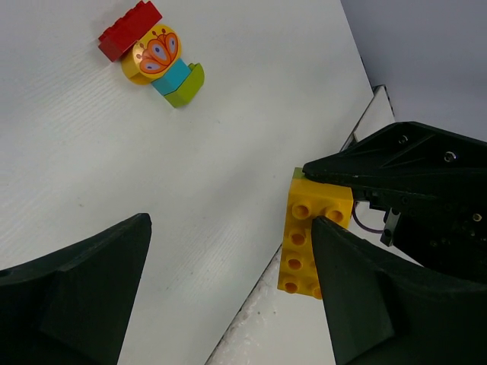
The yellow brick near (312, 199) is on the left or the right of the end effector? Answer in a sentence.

In the photo, the yellow brick near (312, 199) is found to the right of the gripper.

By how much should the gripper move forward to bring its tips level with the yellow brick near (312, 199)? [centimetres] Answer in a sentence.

The along-axis distance from the fingertips to the yellow brick near (312, 199) works out to 0.5 centimeters.

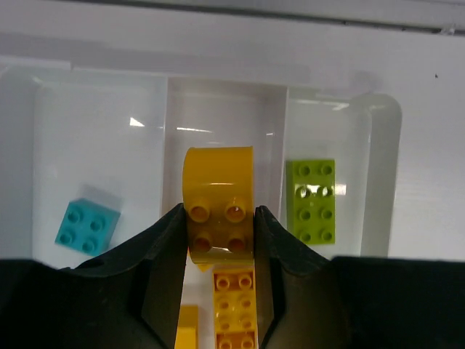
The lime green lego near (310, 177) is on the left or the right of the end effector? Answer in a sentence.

In the photo, the lime green lego near (310, 177) is found to the right of the gripper.

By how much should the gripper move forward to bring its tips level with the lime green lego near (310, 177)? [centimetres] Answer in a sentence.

The along-axis distance from the fingertips to the lime green lego near (310, 177) works out to 4.7 centimeters.

